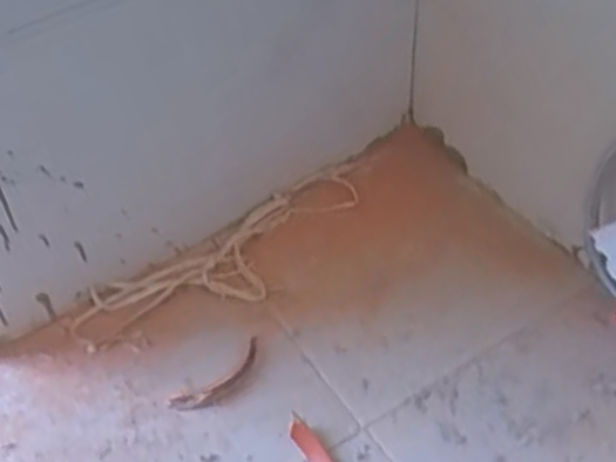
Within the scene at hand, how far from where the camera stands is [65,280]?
0.762 m

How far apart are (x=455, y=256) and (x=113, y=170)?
0.335 m

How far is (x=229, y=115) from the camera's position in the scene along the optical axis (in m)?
0.776

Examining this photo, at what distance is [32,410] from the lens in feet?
2.347

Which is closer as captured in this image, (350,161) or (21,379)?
(21,379)

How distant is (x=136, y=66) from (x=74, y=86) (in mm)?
54

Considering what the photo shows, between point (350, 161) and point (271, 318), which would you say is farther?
point (350, 161)

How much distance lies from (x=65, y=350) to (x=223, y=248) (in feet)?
0.571

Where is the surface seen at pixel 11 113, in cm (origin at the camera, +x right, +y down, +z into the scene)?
(-21.8, -8.7, 62.5)

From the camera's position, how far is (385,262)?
32.25 inches

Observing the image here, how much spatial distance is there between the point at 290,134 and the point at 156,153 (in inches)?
5.83

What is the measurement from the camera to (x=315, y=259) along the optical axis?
0.816m

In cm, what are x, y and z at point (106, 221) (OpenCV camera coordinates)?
(-17.8, -0.9, 75.0)

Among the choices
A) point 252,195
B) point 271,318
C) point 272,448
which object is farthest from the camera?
point 252,195

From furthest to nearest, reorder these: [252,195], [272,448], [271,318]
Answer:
[252,195]
[271,318]
[272,448]

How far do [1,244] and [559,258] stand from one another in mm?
500

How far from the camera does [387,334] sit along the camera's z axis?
755 mm

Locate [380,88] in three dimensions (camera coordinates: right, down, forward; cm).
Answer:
(7.4, -14.5, 86.3)

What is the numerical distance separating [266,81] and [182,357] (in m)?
0.261

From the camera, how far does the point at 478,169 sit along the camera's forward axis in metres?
0.879

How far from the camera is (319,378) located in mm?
726

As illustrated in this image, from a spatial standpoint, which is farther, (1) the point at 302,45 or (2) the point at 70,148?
(1) the point at 302,45

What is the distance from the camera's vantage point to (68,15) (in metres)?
0.607
